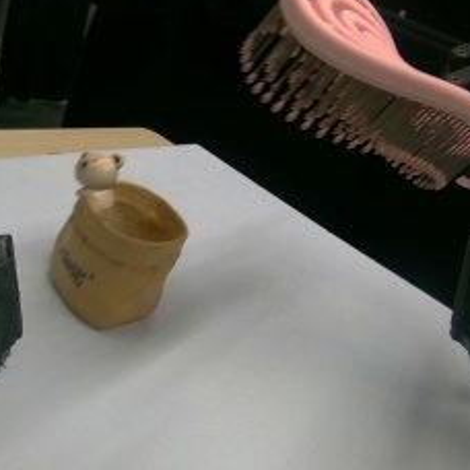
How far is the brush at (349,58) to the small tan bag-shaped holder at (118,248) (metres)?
About 0.186 metres apart.

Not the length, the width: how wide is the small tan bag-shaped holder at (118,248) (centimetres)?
About 7.6 centimetres.

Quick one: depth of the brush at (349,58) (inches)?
Looks like 4.6 inches.

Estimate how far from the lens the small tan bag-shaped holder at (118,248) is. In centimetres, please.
That's 27.1 centimetres.

